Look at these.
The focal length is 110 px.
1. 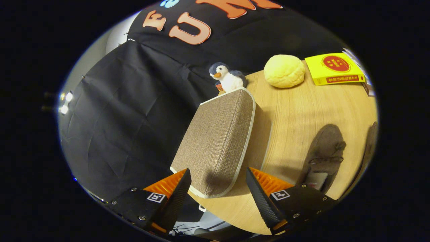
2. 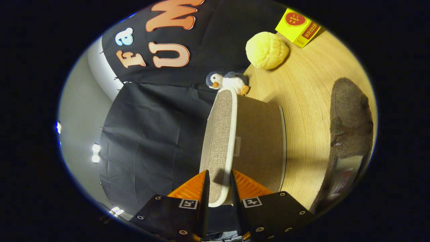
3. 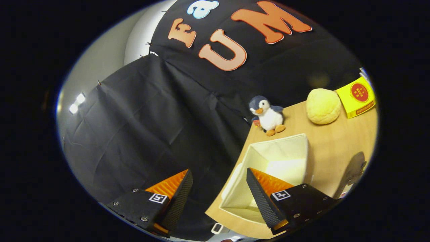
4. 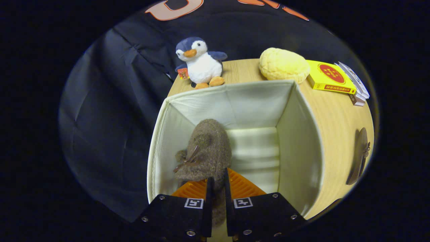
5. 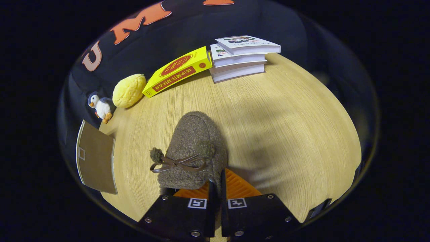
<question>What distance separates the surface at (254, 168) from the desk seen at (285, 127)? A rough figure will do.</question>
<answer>101 millimetres.</answer>
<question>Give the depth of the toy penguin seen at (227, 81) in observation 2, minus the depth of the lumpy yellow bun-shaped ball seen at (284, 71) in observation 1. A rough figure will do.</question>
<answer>212 millimetres.</answer>
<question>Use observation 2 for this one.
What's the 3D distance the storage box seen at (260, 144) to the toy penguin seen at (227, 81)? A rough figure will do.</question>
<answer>392 millimetres.</answer>
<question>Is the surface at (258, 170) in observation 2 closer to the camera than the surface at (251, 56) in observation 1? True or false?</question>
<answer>True.</answer>
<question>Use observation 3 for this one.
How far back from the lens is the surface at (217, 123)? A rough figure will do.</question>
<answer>929 millimetres.</answer>
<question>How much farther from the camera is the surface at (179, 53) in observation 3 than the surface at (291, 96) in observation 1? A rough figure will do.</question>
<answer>401 millimetres.</answer>
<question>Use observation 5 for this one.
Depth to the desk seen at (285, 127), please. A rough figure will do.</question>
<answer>177 millimetres.</answer>
